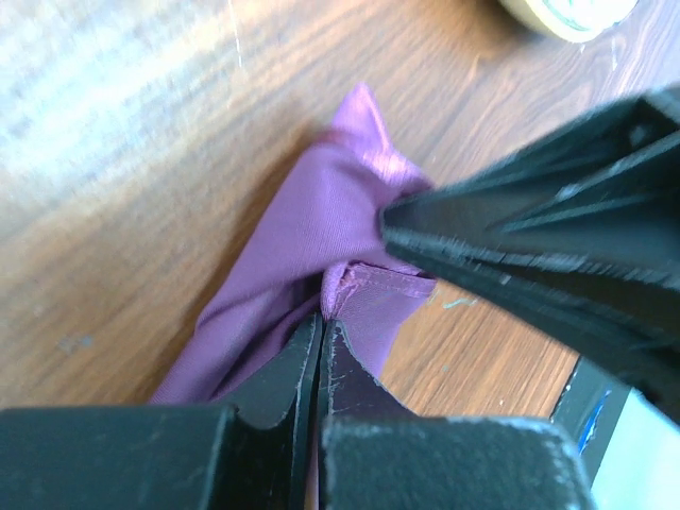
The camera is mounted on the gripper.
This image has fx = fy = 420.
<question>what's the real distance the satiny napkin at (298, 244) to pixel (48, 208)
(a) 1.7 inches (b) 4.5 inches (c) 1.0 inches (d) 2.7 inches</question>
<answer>(d) 2.7 inches</answer>
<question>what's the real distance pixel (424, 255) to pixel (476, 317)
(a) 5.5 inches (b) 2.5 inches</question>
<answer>(a) 5.5 inches</answer>
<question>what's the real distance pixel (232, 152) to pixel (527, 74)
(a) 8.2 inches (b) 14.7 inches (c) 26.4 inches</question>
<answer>(a) 8.2 inches</answer>
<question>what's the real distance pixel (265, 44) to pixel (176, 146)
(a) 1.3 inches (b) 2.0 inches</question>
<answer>(b) 2.0 inches</answer>
